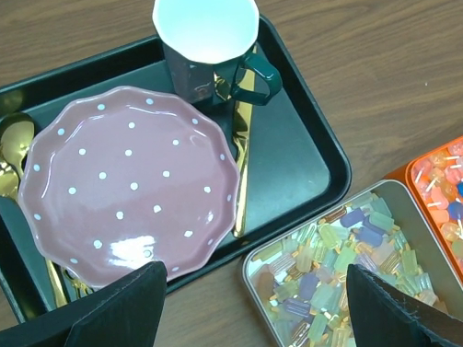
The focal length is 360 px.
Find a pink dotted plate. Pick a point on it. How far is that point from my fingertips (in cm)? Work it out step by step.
Where the fingertips would meet: at (255, 271), depth ≈ 14.8 cm
Pink dotted plate: at (132, 179), depth ≈ 35.0 cm
Ahead = object depth - fingertip depth = 35.0 - 14.8 = 20.2 cm
Right of the fingertips ≈ -13.2 cm
Down from the fingertips ≈ -5.7 cm
Total distance = sqrt(ahead^2 + right^2 + down^2) = sqrt(20.2^2 + (-13.2)^2 + (-5.7)^2) = 24.8 cm
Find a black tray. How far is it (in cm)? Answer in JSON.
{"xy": [299, 165], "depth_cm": 39.7}
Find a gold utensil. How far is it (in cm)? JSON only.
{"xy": [246, 111], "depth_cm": 39.2}
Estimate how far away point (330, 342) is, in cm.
36.3
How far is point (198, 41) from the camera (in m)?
0.279
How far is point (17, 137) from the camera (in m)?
0.334
